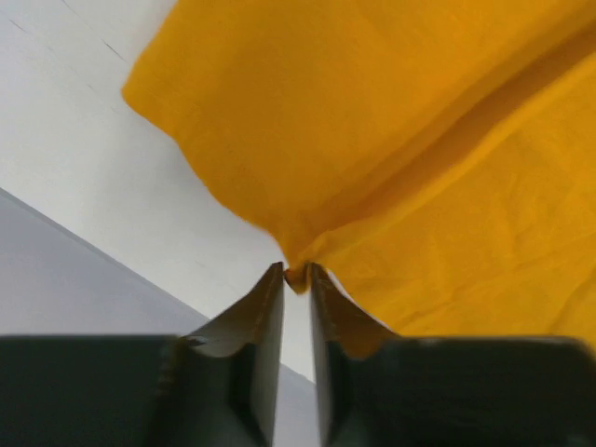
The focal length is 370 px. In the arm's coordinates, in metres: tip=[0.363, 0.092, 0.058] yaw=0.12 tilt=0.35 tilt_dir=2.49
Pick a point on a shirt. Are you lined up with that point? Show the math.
Shirt: pixel (391, 140)
Going straight down, the gripper lands at: (316, 221)
Error right in the picture: about 0.029 m
Error up in the picture: about 0.043 m
Picture right, in the arm's axes = (cos(yaw), sin(yaw)) = (cos(0.12), sin(0.12)) = (0.993, 0.120)
Picture up, in the arm's axes = (-sin(yaw), cos(yaw)) = (-0.120, 0.993)
Move = error right * picture right + error up * picture up = 0.029 * (0.993, 0.120) + 0.043 * (-0.120, 0.993) = (0.024, 0.046) m
New position = tip + move = (0.363, 0.092) + (0.024, 0.046) = (0.387, 0.138) m
Length of the move = sqrt(0.024^2 + 0.046^2) = 0.052 m
Lined up (within 0.02 m)? 0.052 >= 0.02, so no
